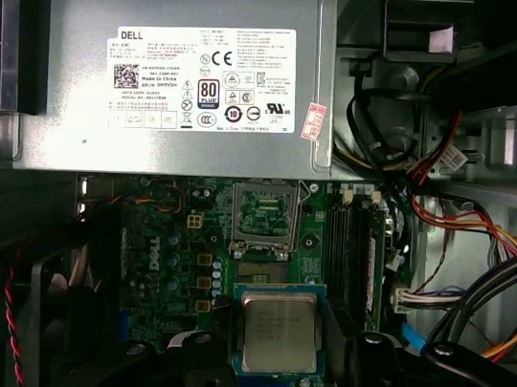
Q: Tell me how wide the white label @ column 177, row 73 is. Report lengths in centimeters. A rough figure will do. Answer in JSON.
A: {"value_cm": 4}
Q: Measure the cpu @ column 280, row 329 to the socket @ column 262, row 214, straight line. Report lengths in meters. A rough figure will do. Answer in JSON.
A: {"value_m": 0.15}
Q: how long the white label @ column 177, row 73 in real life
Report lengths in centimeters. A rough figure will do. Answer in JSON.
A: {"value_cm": 8}
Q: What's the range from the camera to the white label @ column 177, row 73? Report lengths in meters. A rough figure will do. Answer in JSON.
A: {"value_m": 0.16}
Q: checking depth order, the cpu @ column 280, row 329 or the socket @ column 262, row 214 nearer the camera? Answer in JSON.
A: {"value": "cpu"}
